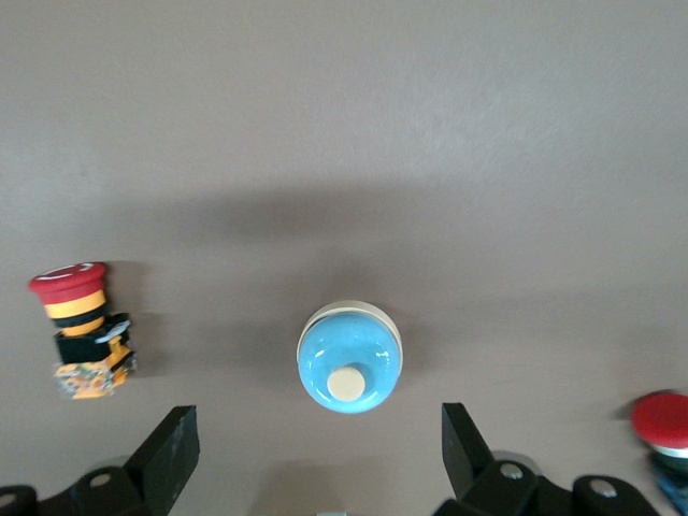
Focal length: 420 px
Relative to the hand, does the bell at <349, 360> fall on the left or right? right
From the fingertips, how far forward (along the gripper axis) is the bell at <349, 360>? 0.057 m
